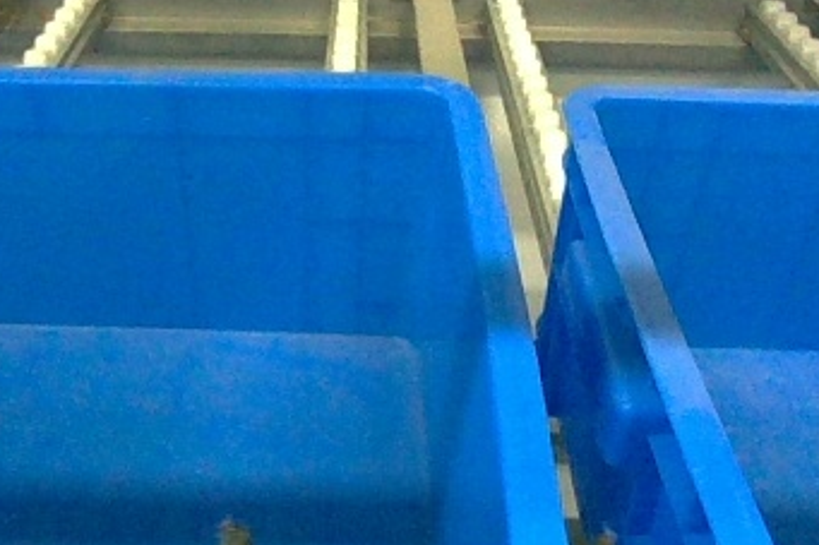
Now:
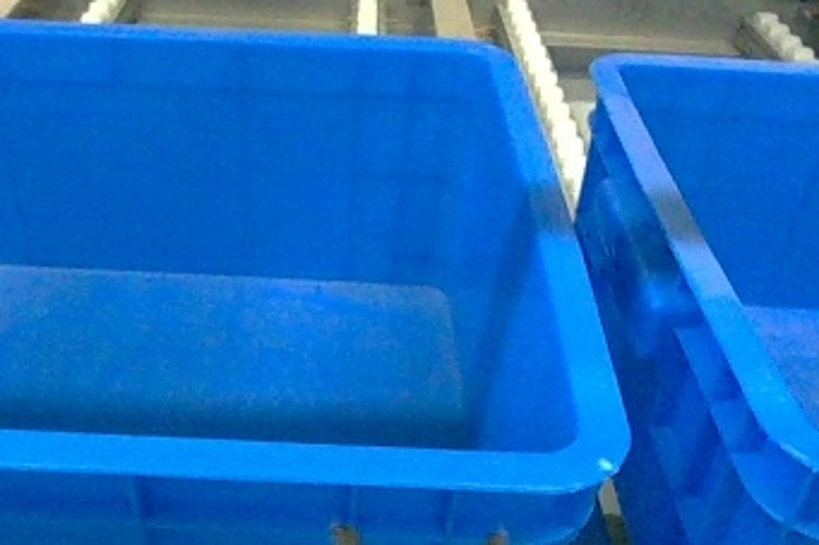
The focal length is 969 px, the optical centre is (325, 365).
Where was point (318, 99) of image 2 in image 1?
[263, 144]
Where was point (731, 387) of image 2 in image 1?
[707, 527]
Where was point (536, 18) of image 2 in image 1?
[527, 12]
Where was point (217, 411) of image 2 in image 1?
[160, 490]
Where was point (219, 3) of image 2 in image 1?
[193, 5]
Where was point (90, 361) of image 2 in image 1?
[25, 433]
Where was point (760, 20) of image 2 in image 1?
[766, 9]
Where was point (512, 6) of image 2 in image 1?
[502, 0]
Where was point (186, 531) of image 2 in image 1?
out of view
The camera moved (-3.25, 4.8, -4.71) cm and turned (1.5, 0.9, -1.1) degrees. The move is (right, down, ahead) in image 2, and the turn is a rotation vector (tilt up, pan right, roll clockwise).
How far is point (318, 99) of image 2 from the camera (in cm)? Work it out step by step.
In image 1: (263, 144)
Lens distortion: small
Without the rotation = (263, 144) rotated by (-1.5, -0.9, 1.1) degrees = (252, 169)
Disparity in y = 169 − 99 = 70 px
Pixels from centre = 169 − 365 = -196 px
Depth = (focal length × move down − pixels from centre × move ahead) / disparity = (969 × 4.8 − (-196) × (-4.71)) / 70 = (4651.2 − 923.16) / 70 = 3728.04 / 70 = 53.3 cm
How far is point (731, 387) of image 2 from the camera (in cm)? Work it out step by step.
In image 1: (707, 527)
Lens distortion: small
Without the rotation = (707, 527) rotated by (-1.5, -0.9, 1.1) degrees = (688, 559)
Disparity in y = 559 − 387 = 172 px
Pixels from centre = 559 − 365 = 194 px
Depth = (focal length × move down − pixels from centre × move ahead) / disparity = (969 × 4.8 − 194 × (-4.71)) / 172 = (4651.2 − (-913.74)) / 172 = 5564.94 / 172 = 32.4 cm
